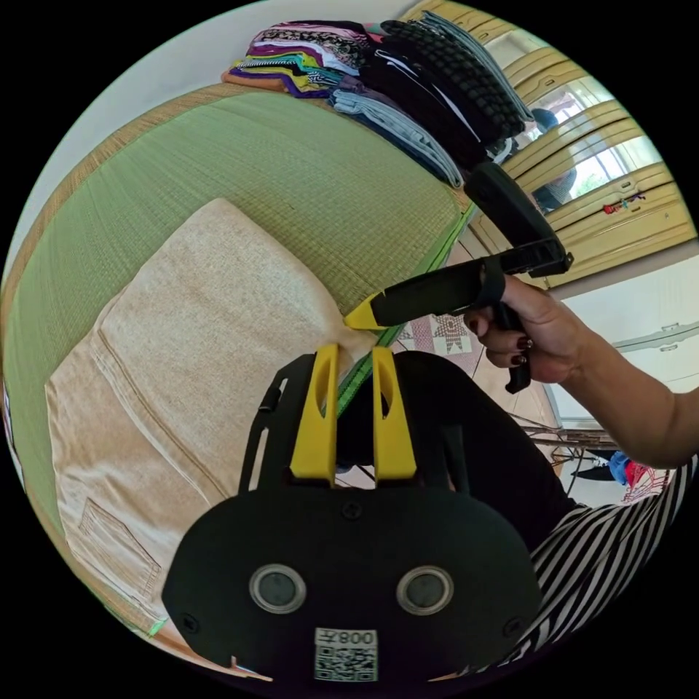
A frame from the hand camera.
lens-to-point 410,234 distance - 12 in
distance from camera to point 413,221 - 12 in
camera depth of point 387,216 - 11 in
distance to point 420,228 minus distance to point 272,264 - 5 in
